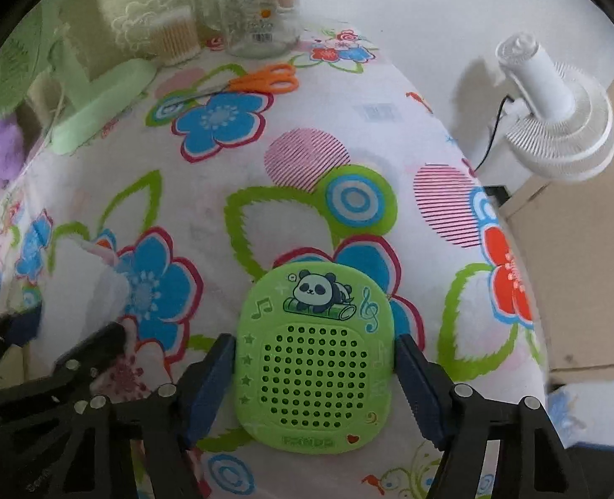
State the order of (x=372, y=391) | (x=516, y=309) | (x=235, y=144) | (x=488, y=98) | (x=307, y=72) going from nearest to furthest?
(x=372, y=391), (x=516, y=309), (x=235, y=144), (x=307, y=72), (x=488, y=98)

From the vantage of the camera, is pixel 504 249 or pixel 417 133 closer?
pixel 504 249

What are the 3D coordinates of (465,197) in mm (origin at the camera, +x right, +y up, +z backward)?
(106, 38, -149)

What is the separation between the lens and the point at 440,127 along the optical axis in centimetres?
17.6

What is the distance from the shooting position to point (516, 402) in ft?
0.318

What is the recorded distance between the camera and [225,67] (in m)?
0.215

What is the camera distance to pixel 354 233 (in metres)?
0.138

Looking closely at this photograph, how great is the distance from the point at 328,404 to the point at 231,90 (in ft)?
0.802

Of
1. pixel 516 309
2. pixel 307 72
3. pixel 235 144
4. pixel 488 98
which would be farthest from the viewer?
pixel 488 98

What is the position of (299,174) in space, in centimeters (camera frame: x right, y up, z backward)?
(-0.5, 4.6, -15.3)

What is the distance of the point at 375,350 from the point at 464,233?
0.305 feet

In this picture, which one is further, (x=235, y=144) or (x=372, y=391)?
(x=235, y=144)

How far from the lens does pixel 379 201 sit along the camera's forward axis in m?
0.146

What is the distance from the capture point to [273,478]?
0.294 feet

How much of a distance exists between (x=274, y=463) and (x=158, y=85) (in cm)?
35.1

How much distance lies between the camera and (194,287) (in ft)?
0.420

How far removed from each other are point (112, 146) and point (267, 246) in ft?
0.643

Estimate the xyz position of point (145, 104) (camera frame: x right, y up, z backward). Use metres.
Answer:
(-0.168, 0.155, -0.199)

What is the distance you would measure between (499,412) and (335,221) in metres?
0.120

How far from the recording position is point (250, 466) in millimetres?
92

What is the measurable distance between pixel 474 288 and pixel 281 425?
12.6 cm

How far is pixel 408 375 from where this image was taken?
0.089 m

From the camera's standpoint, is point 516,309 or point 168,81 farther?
point 168,81
